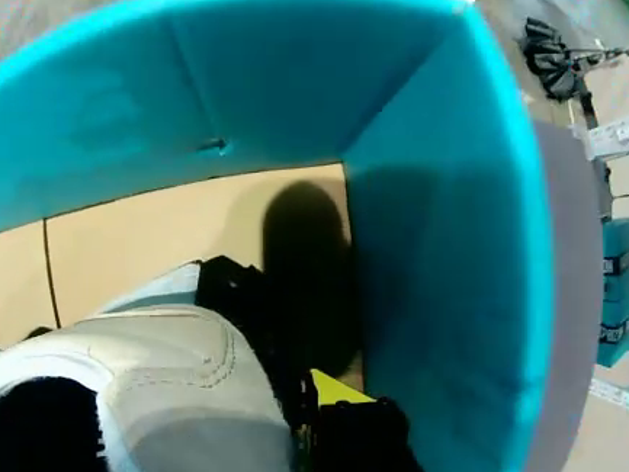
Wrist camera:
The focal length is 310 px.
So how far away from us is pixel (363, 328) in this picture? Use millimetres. About 180 millimeters.
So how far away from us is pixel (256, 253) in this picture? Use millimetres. About 176 millimeters.
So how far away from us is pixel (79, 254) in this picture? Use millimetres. About 158 millimeters.
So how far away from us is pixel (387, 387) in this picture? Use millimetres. About 145 millimeters.
